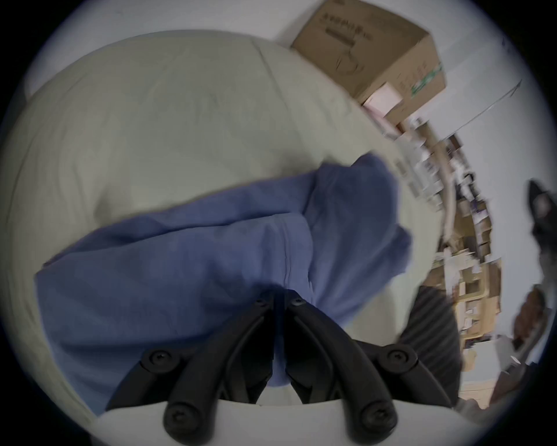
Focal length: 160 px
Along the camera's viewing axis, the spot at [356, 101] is fifty-seven centimetres out.
